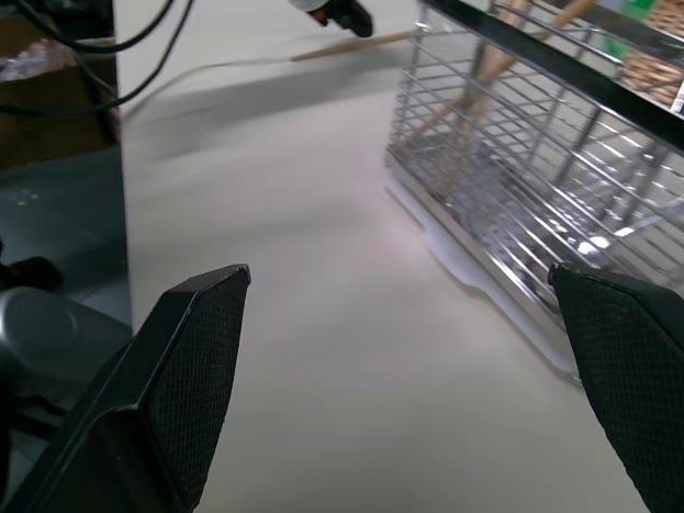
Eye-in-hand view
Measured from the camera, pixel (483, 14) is 195 mm away.
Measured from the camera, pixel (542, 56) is 173 mm away.
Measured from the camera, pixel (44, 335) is 358 mm away.
